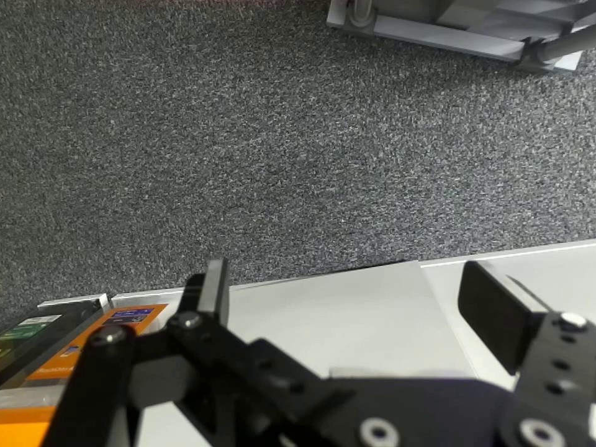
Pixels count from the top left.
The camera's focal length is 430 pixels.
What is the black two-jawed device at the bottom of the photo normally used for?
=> Grasping and picking up objects
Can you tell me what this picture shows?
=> A dark gripper with open jaws is seen from above over a white surface, with orange and dark items at the lower left, grey speckled carpet beyond and part of a grey metal frame at the top right.
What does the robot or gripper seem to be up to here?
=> Hovering open over a white surface, holding nothing
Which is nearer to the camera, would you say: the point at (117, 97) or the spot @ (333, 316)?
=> Of the point at (117, 97) and the spot @ (333, 316), the shallower in depth is the spot @ (333, 316).
